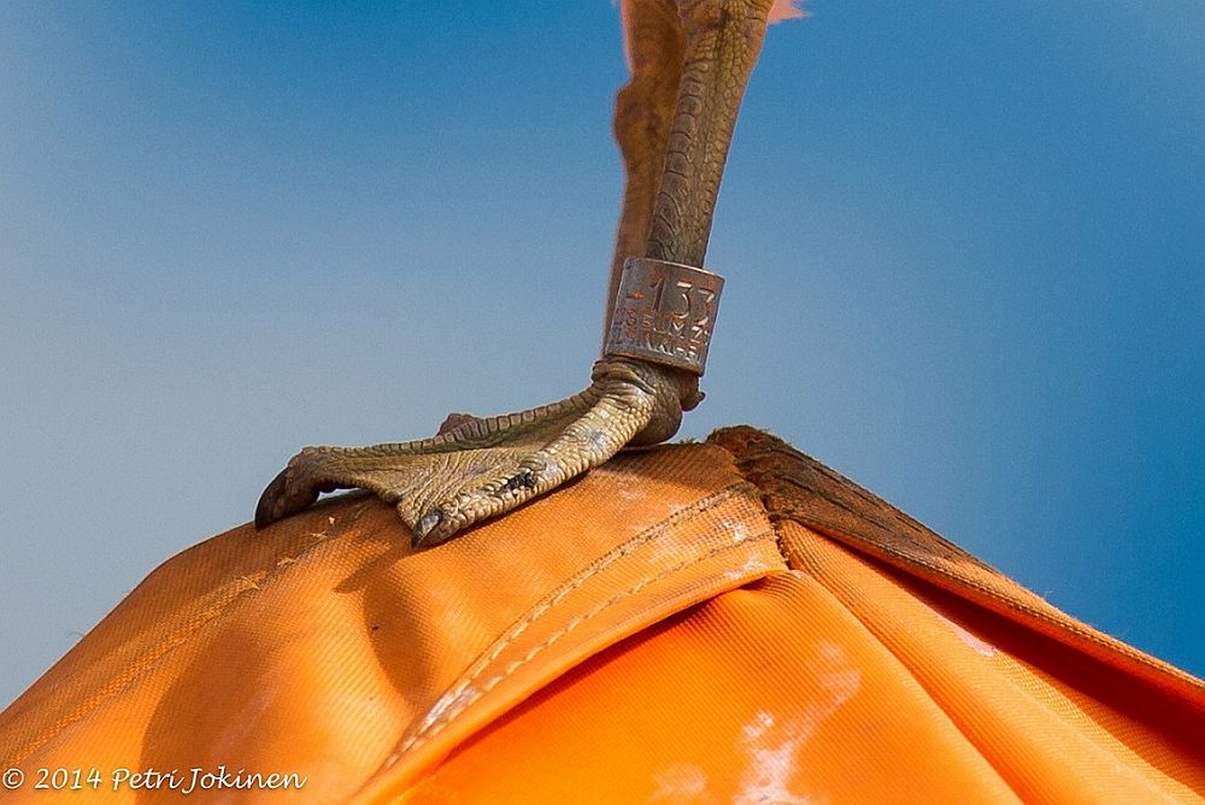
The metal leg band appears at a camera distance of 266mm.
